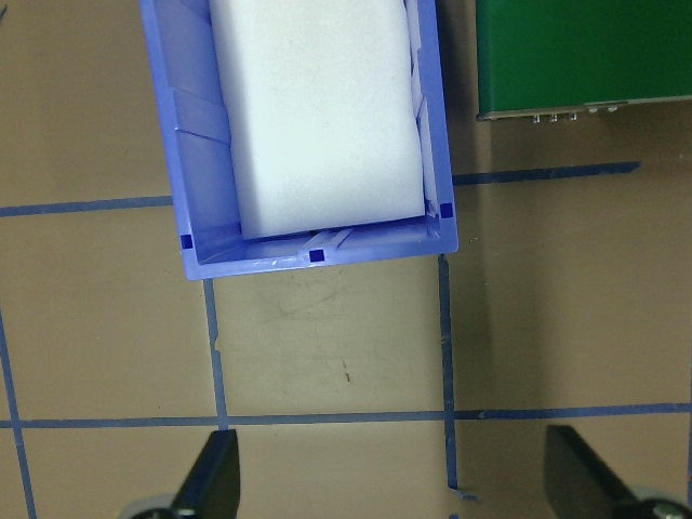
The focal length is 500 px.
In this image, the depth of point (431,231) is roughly 0.39 m.
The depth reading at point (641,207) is 0.48 m.
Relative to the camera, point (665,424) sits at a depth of 0.51 m.
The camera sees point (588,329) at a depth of 0.50 m.
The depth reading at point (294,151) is 0.47 m.
